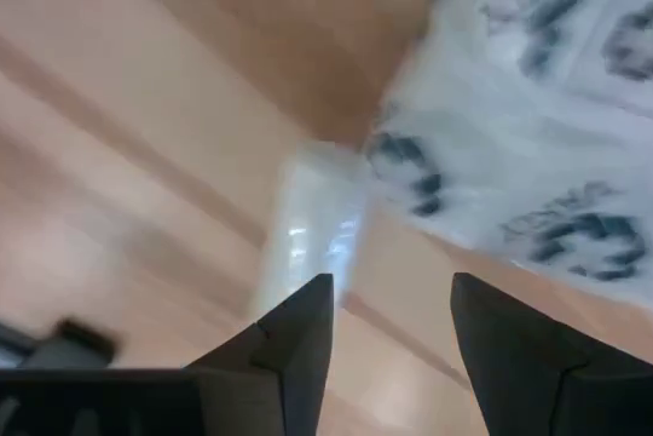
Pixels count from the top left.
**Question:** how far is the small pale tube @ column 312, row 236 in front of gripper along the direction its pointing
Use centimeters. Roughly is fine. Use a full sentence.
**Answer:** Depth-wise, along the approach, the small pale tube @ column 312, row 236 lies in front of the fingers by 3 centimeters.

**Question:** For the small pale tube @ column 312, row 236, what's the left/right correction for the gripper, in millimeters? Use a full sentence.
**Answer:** The side offset from the fingertips to the small pale tube @ column 312, row 236 works out to 25 millimeters to the left.

